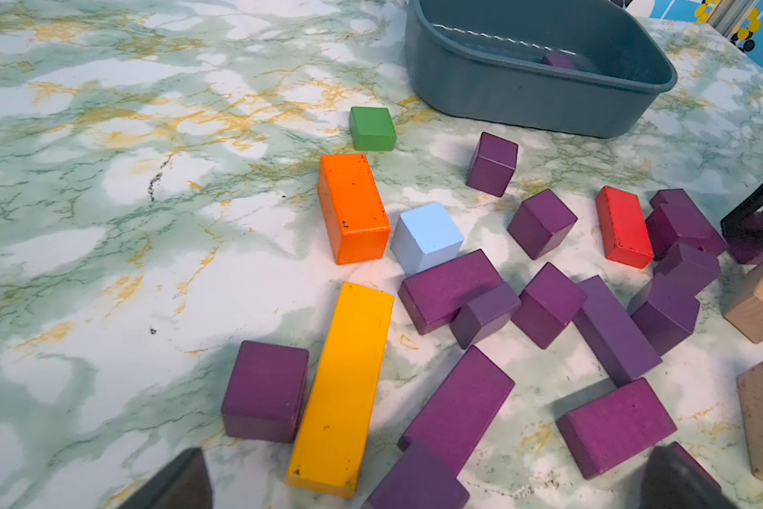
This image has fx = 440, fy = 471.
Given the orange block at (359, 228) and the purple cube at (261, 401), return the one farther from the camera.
It's the orange block.
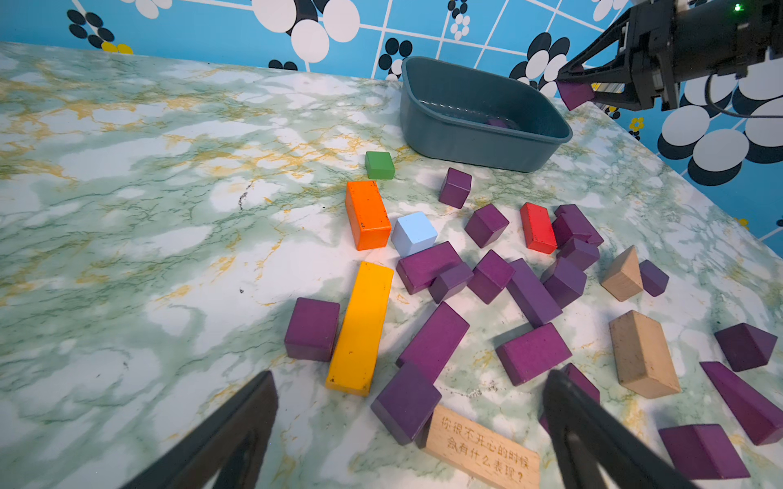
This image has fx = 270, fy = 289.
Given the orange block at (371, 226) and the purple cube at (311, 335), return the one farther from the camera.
It's the orange block.
